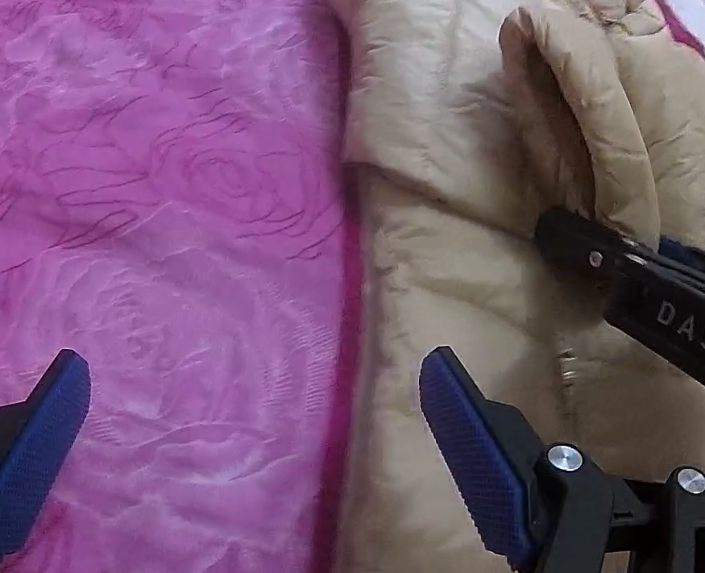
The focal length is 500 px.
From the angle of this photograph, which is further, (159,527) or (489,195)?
(489,195)

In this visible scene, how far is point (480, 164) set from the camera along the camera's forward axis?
197mm

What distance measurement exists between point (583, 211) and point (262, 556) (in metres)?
0.17

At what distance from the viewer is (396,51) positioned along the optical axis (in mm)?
209

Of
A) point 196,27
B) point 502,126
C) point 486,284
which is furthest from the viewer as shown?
point 196,27

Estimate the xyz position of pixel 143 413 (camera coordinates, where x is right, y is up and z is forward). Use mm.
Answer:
(-62, -41, 140)

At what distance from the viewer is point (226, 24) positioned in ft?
0.77

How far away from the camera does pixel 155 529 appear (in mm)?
124

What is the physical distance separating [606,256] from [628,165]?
0.110 ft

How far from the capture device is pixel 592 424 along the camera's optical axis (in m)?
0.17

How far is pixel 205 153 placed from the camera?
0.631 feet

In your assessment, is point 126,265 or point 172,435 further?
point 126,265

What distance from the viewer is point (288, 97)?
222 mm

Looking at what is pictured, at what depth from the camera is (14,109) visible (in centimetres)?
17.4

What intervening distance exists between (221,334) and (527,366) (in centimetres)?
10.9

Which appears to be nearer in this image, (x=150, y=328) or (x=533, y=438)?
(x=533, y=438)

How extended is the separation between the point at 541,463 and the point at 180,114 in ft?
0.63

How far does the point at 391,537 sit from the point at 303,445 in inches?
1.62

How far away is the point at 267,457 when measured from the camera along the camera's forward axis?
145 millimetres

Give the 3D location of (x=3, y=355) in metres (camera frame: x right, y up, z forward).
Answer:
(-0.110, -0.025, 0.131)

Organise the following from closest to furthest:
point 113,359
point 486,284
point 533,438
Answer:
1. point 533,438
2. point 113,359
3. point 486,284

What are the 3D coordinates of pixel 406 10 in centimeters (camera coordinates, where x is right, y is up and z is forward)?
(3.2, 13.3, 21.8)

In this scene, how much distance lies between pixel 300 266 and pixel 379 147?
5.6 centimetres
